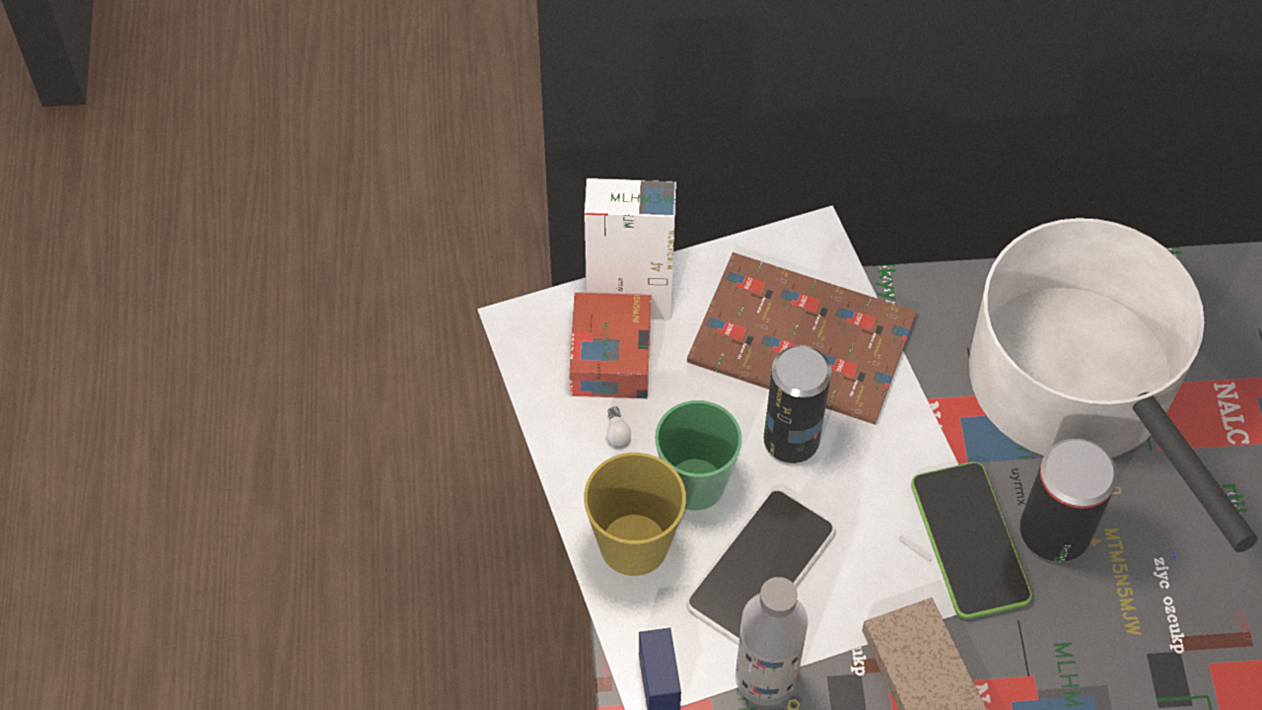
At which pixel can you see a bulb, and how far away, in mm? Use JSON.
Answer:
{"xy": [617, 427], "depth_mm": 1944}

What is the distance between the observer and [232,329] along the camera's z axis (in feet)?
10.164

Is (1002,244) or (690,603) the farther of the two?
(1002,244)

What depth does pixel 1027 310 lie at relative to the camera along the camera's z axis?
203.6cm

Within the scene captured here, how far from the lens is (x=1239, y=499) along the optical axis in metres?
1.935

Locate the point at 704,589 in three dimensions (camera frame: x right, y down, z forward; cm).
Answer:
(6.6, 21.0, 187.6)

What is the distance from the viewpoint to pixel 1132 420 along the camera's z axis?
6.216ft

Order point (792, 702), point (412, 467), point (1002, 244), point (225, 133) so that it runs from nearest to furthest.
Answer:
1. point (792, 702)
2. point (1002, 244)
3. point (412, 467)
4. point (225, 133)

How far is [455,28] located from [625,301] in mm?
1513

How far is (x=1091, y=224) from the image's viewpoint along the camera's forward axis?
6.426 feet

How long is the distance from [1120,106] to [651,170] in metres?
0.553

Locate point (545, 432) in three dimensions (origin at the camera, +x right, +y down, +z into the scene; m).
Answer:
(-0.080, 0.073, 1.967)

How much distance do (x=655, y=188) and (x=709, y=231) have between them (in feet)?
2.305

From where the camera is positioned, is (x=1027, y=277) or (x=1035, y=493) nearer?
(x=1035, y=493)

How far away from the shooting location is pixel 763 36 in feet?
7.470

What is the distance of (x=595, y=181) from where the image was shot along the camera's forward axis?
1898 millimetres

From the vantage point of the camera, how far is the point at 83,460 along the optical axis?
2985mm

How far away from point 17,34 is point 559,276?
3.426ft
